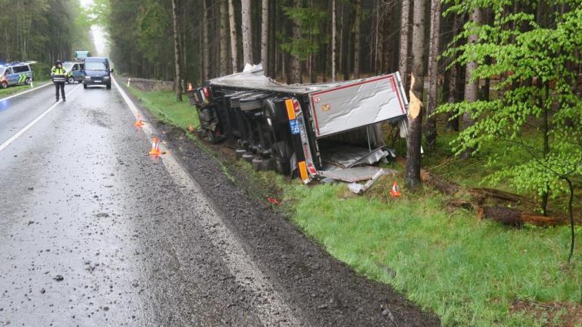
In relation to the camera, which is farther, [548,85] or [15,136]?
[15,136]

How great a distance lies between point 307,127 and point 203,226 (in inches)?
143

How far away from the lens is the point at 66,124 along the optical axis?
16522 mm

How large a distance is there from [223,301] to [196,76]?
34.5 meters

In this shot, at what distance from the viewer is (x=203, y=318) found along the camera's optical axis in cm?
422

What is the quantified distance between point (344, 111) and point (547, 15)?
4380mm

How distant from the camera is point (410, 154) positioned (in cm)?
875

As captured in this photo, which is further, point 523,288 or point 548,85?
point 548,85

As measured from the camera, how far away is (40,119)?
17.9 meters

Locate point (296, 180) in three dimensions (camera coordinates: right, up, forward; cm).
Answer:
(11, -35, 969)

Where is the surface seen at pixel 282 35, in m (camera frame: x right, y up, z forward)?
(-0.47, 7.29, 27.81)

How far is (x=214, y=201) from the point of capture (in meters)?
7.90

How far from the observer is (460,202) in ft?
24.3

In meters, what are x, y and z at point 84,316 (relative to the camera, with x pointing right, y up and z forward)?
(-1.78, -1.33, 4.25)

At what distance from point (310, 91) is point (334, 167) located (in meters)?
1.62

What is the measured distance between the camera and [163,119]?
62.3ft

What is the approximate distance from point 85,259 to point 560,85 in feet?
19.4

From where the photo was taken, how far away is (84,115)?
19420 millimetres

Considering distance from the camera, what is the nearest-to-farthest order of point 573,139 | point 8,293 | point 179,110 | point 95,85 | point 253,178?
1. point 8,293
2. point 573,139
3. point 253,178
4. point 179,110
5. point 95,85

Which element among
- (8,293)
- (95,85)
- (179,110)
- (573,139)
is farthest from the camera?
(95,85)

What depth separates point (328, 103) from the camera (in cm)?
942

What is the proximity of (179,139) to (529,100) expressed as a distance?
10495mm

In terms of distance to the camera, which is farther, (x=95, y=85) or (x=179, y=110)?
(x=95, y=85)
